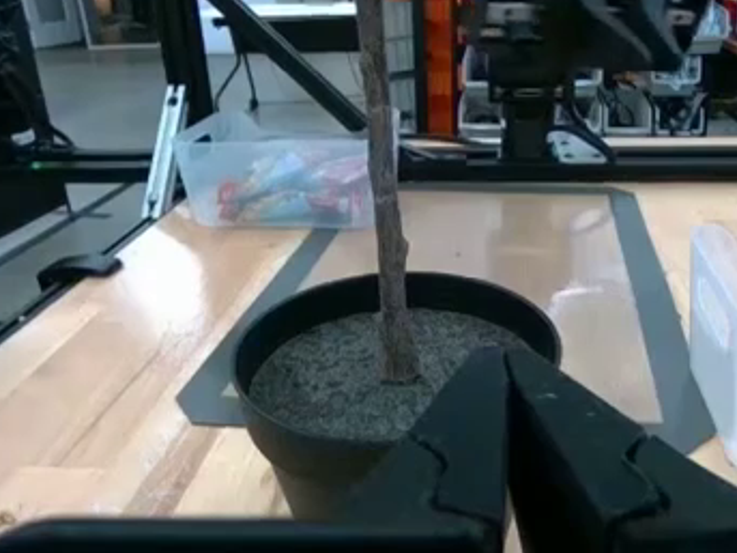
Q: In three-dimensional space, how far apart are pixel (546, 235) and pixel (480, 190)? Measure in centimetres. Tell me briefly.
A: Estimated: 14.3 cm.
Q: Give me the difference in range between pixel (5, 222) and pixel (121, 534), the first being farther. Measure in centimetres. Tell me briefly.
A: Something like 284.0 cm.
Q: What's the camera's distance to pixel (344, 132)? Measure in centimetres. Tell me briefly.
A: Maybe 78.1 cm.
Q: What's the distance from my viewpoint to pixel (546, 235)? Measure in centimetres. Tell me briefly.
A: 59.3 cm from the camera.
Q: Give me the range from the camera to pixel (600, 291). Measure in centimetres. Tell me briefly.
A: Looks like 48.6 cm.
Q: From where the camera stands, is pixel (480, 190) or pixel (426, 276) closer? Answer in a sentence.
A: It looks like pixel (426, 276) is nearer.
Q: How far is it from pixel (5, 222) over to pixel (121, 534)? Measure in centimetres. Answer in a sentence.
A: It comes to 317.8 cm.
